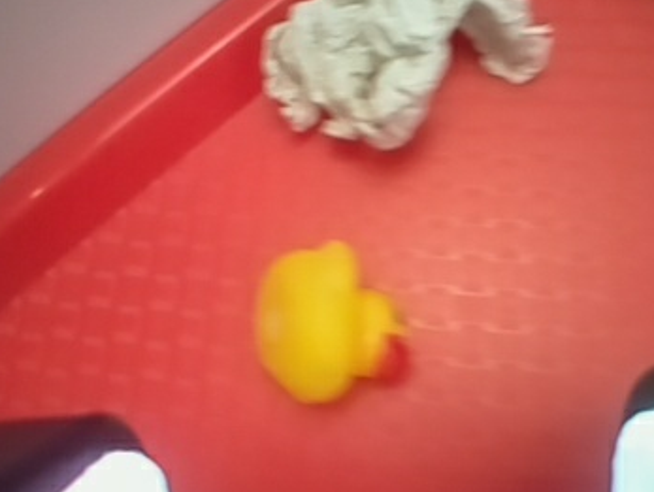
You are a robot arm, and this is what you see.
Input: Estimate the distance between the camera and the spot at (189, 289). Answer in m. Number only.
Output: 0.154
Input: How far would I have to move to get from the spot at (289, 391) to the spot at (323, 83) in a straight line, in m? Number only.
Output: 0.068
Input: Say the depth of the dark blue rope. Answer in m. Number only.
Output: Not in the image
